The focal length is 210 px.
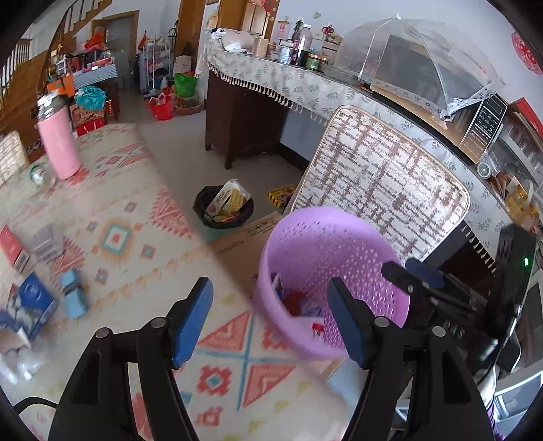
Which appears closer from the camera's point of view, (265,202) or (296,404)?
(296,404)

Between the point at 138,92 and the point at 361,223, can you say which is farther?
the point at 138,92

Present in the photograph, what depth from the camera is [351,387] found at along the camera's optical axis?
51.2cm

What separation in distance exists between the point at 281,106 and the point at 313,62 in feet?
2.333

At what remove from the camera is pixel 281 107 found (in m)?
1.455

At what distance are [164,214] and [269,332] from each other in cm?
20.6

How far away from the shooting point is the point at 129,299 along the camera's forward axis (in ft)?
0.597

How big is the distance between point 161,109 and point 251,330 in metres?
2.621

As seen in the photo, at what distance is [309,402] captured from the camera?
150 millimetres

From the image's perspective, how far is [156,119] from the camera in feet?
6.689

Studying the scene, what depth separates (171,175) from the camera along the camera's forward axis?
4.735ft

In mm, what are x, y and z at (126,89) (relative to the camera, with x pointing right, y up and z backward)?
(-2929, 2761, -2785)

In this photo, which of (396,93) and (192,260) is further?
(396,93)

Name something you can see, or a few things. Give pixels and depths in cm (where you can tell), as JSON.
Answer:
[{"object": "black floor bin", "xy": [224, 207], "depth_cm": 98.3}, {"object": "glass jar", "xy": [41, 175]}, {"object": "red box", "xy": [12, 248]}, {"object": "patterned tablecloth", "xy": [136, 244], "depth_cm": 22.6}, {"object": "pink thermos", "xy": [58, 142]}, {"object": "cluttered sideboard", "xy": [305, 85], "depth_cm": 75.1}]

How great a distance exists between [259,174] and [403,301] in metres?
1.505

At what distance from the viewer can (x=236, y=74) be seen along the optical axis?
997mm

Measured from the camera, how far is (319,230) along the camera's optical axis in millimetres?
337

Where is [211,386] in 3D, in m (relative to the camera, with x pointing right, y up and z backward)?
(-0.055, -0.151, -0.147)
